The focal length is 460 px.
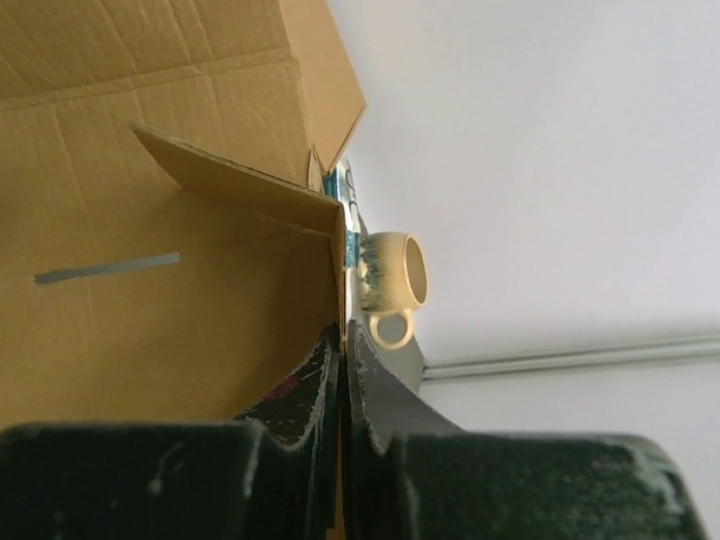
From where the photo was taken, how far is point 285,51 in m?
0.155

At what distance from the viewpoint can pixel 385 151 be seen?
2.036ft

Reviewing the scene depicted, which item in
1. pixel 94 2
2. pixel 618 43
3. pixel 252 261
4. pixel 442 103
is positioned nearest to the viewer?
pixel 94 2

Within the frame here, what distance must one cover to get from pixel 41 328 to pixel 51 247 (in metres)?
0.041

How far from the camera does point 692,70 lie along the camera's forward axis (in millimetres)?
487

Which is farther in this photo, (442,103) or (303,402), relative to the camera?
(442,103)

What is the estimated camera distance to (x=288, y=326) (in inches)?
7.12

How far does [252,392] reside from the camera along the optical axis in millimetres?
181

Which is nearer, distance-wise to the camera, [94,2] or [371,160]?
[94,2]

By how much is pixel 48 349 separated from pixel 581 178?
1.930 feet

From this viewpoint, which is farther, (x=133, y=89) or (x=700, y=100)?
(x=700, y=100)

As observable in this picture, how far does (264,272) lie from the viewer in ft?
0.599

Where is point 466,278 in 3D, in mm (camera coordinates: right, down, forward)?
(164, 14, 719)

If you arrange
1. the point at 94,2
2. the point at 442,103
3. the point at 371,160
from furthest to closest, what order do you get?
the point at 371,160, the point at 442,103, the point at 94,2

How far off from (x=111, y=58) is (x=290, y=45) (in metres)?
0.062

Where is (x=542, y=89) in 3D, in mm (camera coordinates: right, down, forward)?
(211, -209, 531)

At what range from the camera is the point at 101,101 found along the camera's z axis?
165 millimetres

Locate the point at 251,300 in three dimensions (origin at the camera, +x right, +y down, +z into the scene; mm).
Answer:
(-43, 12, 184)

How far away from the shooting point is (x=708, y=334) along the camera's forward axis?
0.680m

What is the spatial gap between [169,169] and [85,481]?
15.3 cm

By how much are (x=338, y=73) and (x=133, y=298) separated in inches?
15.23

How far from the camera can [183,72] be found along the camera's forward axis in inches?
6.23
